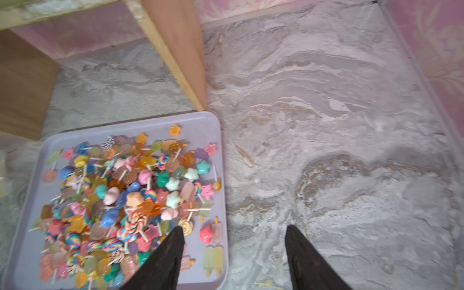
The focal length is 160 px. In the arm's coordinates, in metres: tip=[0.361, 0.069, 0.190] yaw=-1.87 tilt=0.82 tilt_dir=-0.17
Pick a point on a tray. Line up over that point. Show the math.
Tray: pixel (200, 131)
Going straight down, the gripper lands at: (247, 217)
Offset right in the image: about -0.086 m
Offset up in the image: about 0.140 m
Image right, in the arm's axes = (cos(yaw), sin(yaw)) = (cos(-1.87), sin(-1.87)) = (-0.295, -0.956)
Image up, in the arm's axes = (-sin(yaw), cos(yaw)) = (0.956, -0.295)
Move = offset right * image right + offset up * image up = -0.086 * (-0.295, -0.956) + 0.140 * (0.956, -0.295) = (0.159, 0.041) m
New position = tip + move = (0.361, 0.069) + (0.159, 0.041) = (0.520, 0.110) m
Length of the move = sqrt(0.159^2 + 0.041^2) = 0.164 m
Lined up already (within 0.02 m)? 0.164 >= 0.02, so no
